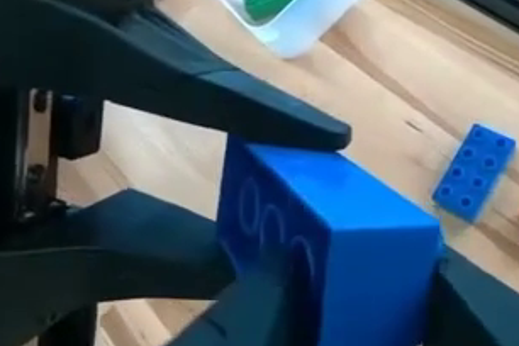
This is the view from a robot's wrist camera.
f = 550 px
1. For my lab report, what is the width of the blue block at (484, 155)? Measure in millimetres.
about 34 millimetres
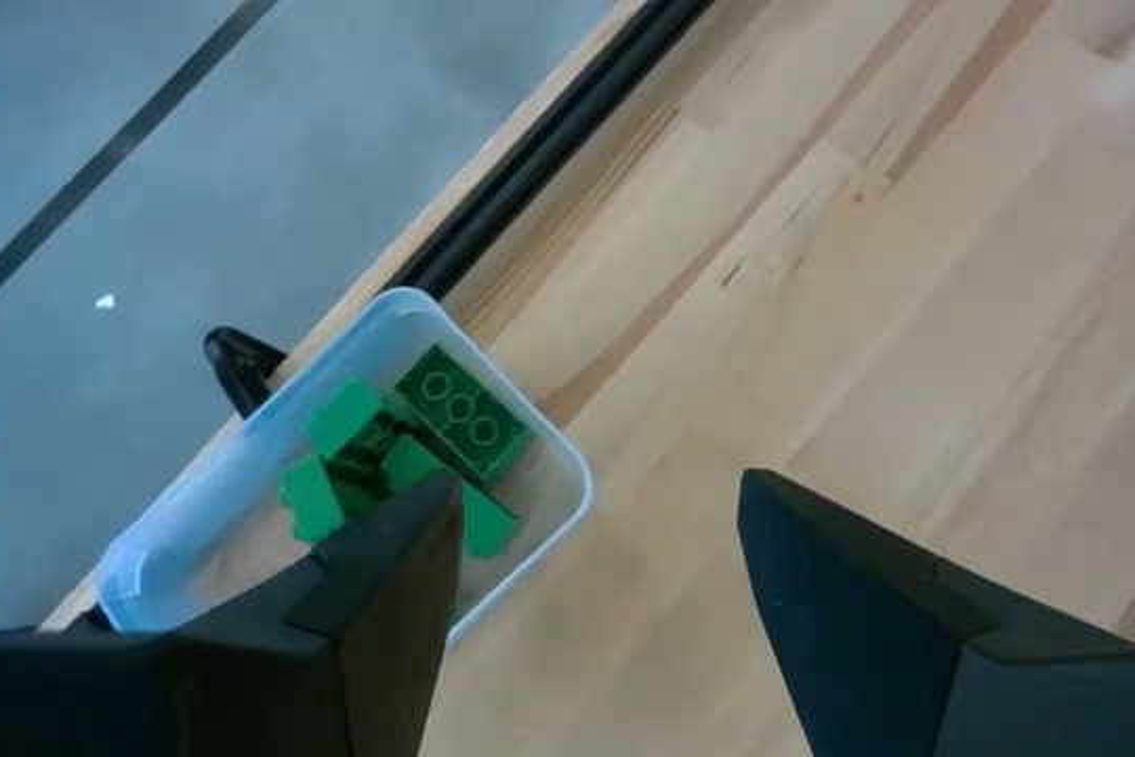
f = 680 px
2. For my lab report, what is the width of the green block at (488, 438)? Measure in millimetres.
about 31 millimetres
